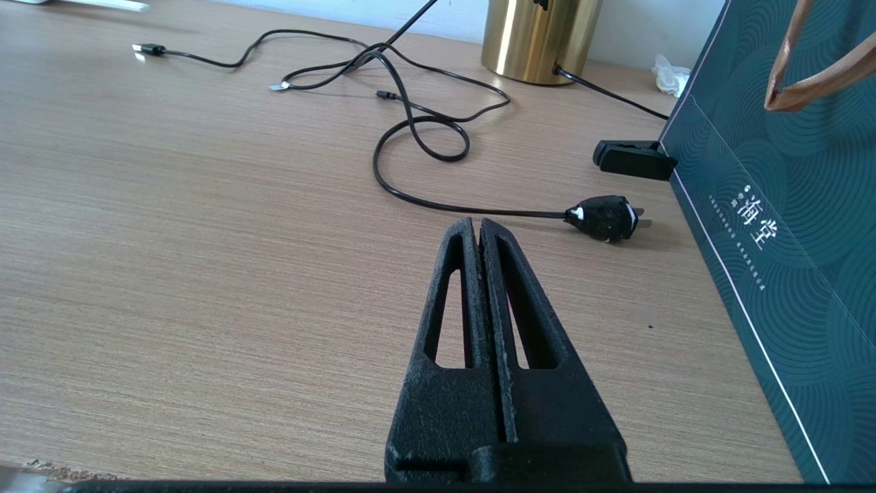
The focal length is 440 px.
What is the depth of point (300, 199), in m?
0.307
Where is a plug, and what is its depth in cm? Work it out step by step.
Location: (603, 216)
Edges: (568, 222), (639, 216)
Size in pixels = √((639 − 568)² + (222 − 216)²) = 71 px
Physical size ≈ 5.0 cm
Distance = focal length × physical size / size in pixels = 440 × 5.0 / 71 = 31.0 cm
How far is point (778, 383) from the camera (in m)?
0.223
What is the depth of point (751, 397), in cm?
23.0
